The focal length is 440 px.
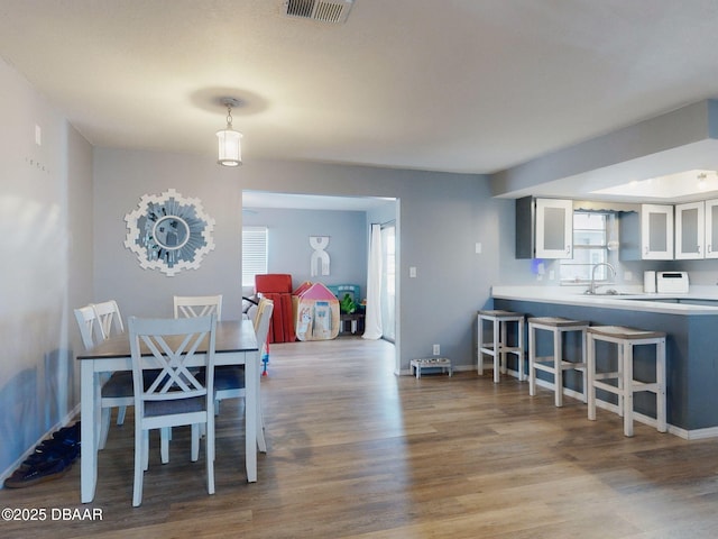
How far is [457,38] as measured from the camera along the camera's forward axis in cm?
212

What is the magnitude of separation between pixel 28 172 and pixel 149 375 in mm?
1438

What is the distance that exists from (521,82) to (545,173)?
1842 millimetres

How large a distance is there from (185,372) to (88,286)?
2.25 m

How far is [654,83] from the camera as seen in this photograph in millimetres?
2566

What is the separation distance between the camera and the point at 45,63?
2398mm

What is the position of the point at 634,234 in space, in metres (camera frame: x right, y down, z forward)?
(3.53, -0.45, 5.59)

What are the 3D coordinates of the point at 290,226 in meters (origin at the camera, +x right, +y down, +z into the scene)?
(-1.27, -0.79, 8.01)

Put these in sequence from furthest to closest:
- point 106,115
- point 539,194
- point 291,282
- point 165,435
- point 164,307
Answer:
point 291,282
point 539,194
point 164,307
point 106,115
point 165,435

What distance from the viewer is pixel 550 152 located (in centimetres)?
412

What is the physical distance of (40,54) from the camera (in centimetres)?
230

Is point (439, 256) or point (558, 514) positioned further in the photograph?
point (439, 256)

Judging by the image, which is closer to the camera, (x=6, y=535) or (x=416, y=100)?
(x=6, y=535)

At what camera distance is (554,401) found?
3834 mm

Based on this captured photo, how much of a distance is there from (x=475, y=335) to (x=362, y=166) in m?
2.32

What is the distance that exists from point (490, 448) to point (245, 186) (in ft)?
10.5

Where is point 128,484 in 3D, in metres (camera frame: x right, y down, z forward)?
(-1.25, 1.16, 2.36)

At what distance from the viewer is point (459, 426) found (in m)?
3.24

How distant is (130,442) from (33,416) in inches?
23.3

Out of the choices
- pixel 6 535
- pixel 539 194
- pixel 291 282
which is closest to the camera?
pixel 6 535

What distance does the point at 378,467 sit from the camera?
8.39 ft

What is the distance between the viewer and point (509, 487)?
2326 mm

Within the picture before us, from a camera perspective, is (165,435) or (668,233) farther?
(668,233)
